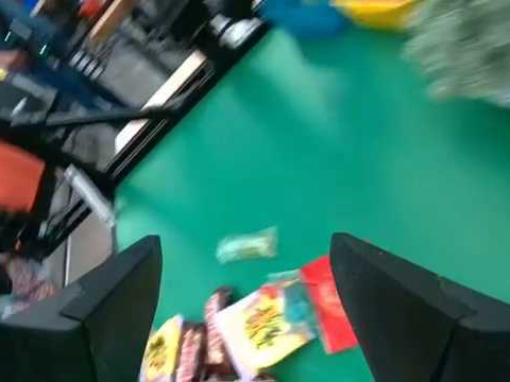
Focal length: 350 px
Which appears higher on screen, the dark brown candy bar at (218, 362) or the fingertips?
In the photo, the fingertips appear higher than the dark brown candy bar at (218, 362).
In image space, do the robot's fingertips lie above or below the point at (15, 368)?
The robot's fingertips appear above the point at (15, 368) in the picture.
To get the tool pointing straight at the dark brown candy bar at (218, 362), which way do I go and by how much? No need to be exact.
Correction is 1 cm left and 24 cm down.
